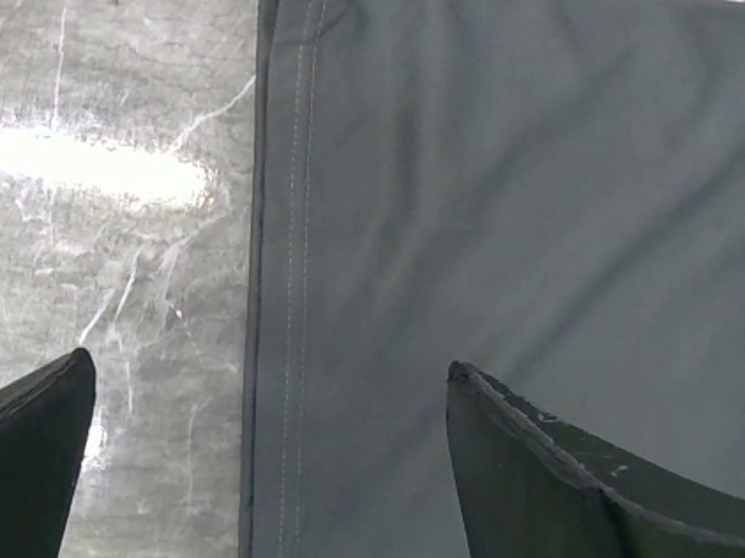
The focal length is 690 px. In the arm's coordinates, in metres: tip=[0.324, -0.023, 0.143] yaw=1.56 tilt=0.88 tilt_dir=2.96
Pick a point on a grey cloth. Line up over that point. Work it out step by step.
Grey cloth: pixel (590, 195)
Going straight down, the gripper lands at: (219, 330)
Error right in the image ≈ 0.161 m
Error up in the image ≈ 0.059 m
Image right, in the arm's axes = (cos(yaw), sin(yaw)) = (cos(1.56), sin(1.56)) = (0.011, 1.000)
Image up, in the arm's axes = (-sin(yaw), cos(yaw)) = (-1.000, 0.011)
Move = error right × image right + error up × image up = 0.161 × (0.011, 1.000) + 0.059 × (-1.000, 0.011) = (-0.057, 0.162) m
Target = tip + move = (0.324, -0.023) + (-0.057, 0.162) = (0.267, 0.139) m
Distance to move = √((-0.057)² + 0.162²) = 0.172 m
Already lined up (within 0.02 m)? 0.172 ≥ 0.02, so no
